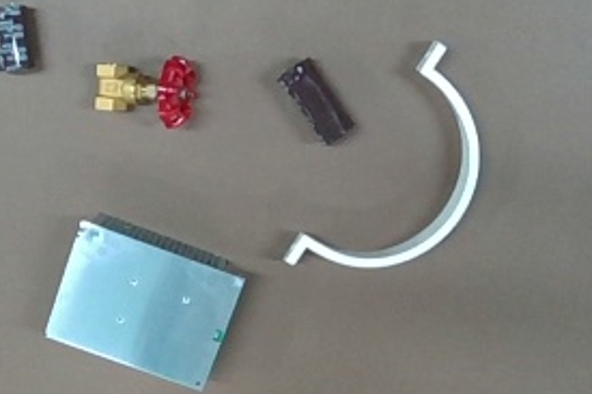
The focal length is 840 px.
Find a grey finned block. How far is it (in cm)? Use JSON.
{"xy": [143, 302], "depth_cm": 63.3}
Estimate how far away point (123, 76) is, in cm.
61.4
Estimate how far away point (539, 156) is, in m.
0.637
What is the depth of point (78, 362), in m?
0.684
